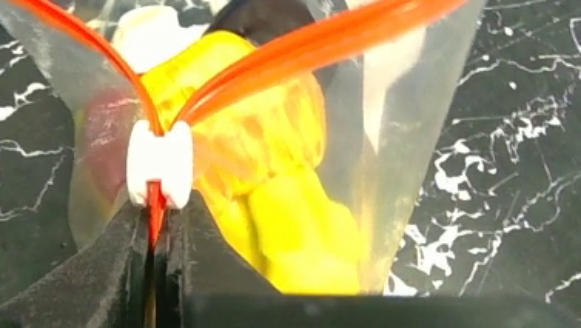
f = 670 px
How much extra distance from the camera does the spot at x=574, y=42 have compared with the spot at x=173, y=230 (mm)?
Answer: 413
The spot at x=535, y=308 is how far from the camera (mm)?
Answer: 36
What's the range from the camera to the spot at x=456, y=170 (mm)?
Answer: 444
In the actual world, the spot at x=83, y=257 is how far from the spot at x=535, y=308 (mm)?
Answer: 79
How far away does the spot at x=555, y=245 sit from the point where this was shot (mm)?
Answer: 442
how far away is the spot at x=83, y=257 from the camera in this shot
Report lengths in mm.
Answer: 102
Estimate the distance from the camera to the spot at x=566, y=157. Report lengths in mm.
Answer: 476
